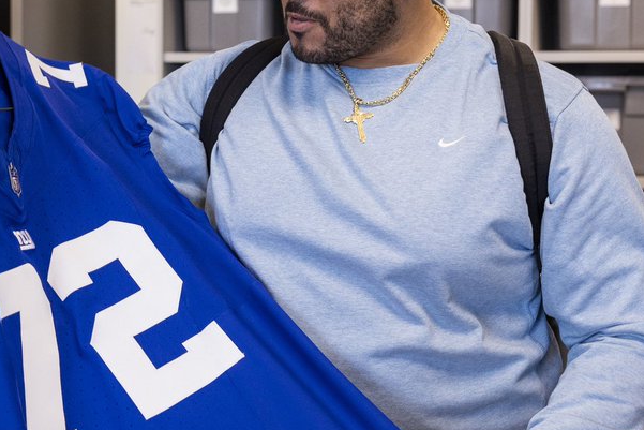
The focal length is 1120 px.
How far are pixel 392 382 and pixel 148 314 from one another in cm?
33

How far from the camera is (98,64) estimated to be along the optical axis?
4.32m

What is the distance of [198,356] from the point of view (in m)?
1.44

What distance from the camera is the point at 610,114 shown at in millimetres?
3207

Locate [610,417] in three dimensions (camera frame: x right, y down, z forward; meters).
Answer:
(0.34, 0.24, 1.35)

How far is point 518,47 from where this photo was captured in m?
1.53

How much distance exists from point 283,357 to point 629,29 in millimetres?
2068

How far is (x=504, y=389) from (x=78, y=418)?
55 centimetres

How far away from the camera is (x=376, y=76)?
1.54m

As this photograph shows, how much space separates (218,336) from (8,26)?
13.6 feet

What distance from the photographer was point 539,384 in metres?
1.53

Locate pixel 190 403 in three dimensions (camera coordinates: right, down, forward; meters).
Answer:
(-0.16, 0.23, 1.39)

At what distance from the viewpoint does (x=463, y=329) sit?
4.81 feet

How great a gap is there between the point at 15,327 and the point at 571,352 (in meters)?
0.70

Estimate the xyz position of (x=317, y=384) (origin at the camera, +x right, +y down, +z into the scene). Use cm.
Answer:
(-1, 21, 142)

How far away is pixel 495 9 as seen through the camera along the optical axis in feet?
10.6

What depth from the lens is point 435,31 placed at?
158 centimetres

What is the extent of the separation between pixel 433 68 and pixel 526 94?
0.14 m
